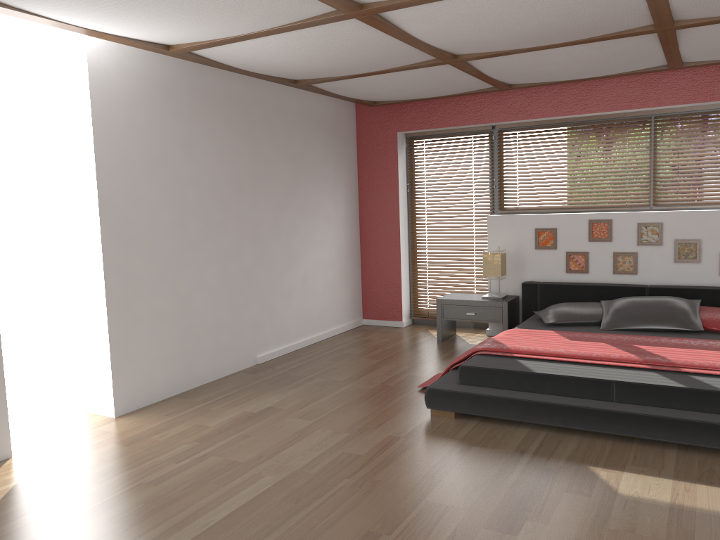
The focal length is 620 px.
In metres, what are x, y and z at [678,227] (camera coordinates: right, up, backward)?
(2.72, 0.36, -5.33)

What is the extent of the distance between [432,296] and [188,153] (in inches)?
127

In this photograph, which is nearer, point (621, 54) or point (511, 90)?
point (621, 54)

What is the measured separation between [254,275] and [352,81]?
183cm

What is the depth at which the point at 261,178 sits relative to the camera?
5.43 metres

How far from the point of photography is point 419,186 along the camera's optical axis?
6.82 meters

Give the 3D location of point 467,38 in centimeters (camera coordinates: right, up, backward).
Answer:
(65, 141, -380)

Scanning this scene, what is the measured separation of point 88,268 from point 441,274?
376 centimetres

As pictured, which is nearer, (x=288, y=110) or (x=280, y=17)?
(x=280, y=17)

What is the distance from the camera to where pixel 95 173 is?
3.97 m

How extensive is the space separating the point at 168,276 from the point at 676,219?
4.20 m

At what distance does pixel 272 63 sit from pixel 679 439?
11.1 ft

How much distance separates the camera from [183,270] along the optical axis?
15.2 ft

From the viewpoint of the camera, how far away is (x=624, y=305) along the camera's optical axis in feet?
16.1

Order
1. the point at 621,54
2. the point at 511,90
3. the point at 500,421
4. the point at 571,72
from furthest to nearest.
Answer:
the point at 511,90 > the point at 571,72 > the point at 621,54 > the point at 500,421

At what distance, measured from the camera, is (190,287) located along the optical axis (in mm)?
4719

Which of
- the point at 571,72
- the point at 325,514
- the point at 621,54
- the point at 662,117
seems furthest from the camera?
the point at 662,117

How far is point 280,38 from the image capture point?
3.74 metres

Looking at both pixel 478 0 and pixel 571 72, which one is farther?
pixel 571 72

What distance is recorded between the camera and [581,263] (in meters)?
5.75

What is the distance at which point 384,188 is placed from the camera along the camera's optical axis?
6766mm

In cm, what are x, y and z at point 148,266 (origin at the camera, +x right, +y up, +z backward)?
(-148, 2, -435)

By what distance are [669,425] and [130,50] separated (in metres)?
4.01
